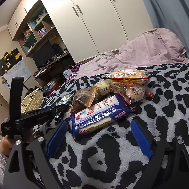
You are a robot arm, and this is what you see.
Looking through the camera, the point at x=115, y=111 is about 5.6 inches away.
The range offset of the point at x=51, y=49 beyond the blue biscuit pack seen at x=99, y=114 is 54.0 inches.
Comparing how far the point at x=100, y=160 and the point at x=94, y=67 are from the camera, the nearer is the point at x=100, y=160.
